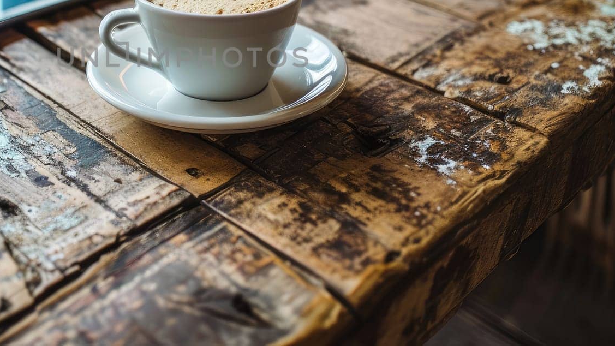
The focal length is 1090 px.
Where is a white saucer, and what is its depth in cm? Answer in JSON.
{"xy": [221, 115], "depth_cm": 60.6}
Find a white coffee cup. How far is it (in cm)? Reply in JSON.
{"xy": [209, 39], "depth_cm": 58.8}
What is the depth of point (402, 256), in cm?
52.1
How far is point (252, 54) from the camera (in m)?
0.600
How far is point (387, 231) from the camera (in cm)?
53.3
